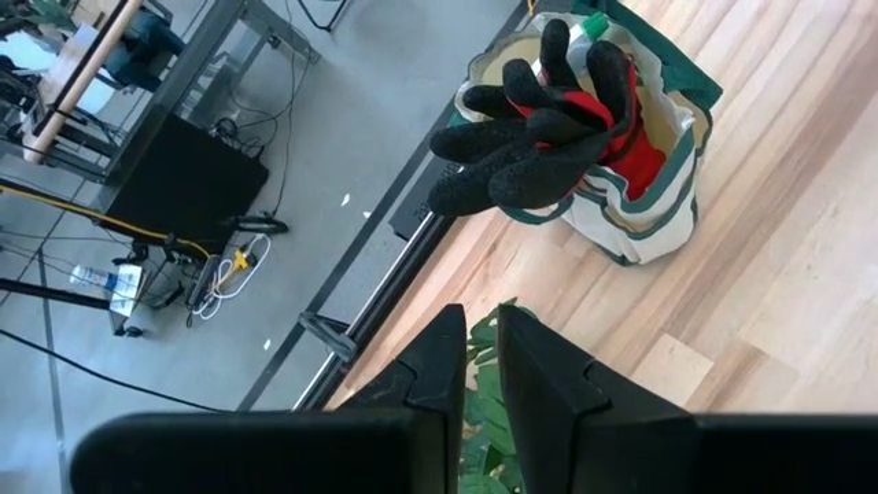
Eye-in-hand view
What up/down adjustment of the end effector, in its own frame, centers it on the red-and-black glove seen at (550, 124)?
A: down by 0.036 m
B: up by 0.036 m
B: up by 0.036 m
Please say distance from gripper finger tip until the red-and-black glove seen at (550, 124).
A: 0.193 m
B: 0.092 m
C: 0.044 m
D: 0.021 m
A: 0.193 m
